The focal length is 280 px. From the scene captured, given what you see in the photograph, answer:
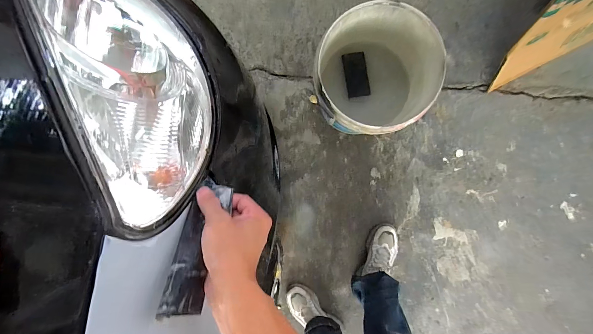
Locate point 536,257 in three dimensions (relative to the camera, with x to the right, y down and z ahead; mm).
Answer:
(881, 333, 1019)

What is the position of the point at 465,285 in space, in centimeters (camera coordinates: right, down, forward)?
(62.6, 43.8, 102.6)

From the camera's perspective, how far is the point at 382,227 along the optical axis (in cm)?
99.6

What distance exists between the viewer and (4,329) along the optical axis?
0.23 meters

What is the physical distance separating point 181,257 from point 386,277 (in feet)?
2.48

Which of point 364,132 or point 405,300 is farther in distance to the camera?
point 405,300

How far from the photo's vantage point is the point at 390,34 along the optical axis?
744 millimetres

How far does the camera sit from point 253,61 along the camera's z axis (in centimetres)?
102.2

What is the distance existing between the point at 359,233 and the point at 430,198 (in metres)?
0.29

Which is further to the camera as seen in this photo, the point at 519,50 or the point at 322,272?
the point at 322,272

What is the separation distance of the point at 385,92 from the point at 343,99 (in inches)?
4.98

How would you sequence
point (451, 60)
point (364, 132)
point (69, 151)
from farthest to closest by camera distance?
point (451, 60) > point (364, 132) > point (69, 151)

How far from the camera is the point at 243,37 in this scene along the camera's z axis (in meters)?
1.03

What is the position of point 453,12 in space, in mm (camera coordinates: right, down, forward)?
(544, -534, 962)

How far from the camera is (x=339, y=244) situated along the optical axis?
104.6cm

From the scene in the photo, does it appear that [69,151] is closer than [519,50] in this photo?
Yes

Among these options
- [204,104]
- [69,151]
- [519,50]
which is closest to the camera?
[69,151]

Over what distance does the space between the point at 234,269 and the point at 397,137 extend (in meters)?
0.89

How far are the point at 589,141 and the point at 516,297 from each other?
2.052ft

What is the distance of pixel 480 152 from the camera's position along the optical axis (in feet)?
3.25

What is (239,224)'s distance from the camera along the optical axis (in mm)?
287

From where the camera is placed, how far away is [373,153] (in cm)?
101.9

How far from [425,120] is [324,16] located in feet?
1.72
